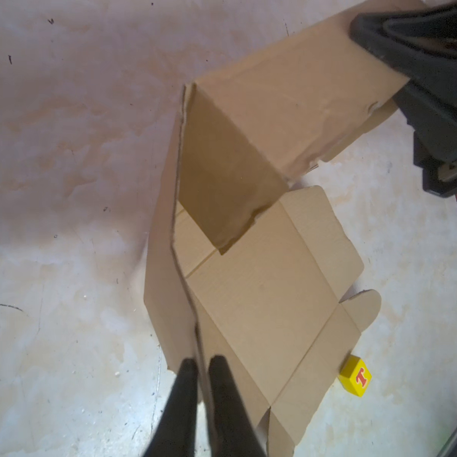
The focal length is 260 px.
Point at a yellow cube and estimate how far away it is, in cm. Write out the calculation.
Location: (355, 376)
Opposite edges: (348, 390), (362, 361)
Apparent size = sqrt((362 - 348)^2 + (390 - 361)^2) = 32 px
Physical size ≈ 3.6 cm
Distance = focal length * physical size / apparent size = 260 * 3.6 / 32 = 29.2 cm
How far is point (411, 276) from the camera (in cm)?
40.0
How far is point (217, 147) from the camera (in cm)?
10.2
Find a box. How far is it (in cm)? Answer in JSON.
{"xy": [254, 262], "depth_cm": 27.0}
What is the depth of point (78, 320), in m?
0.196
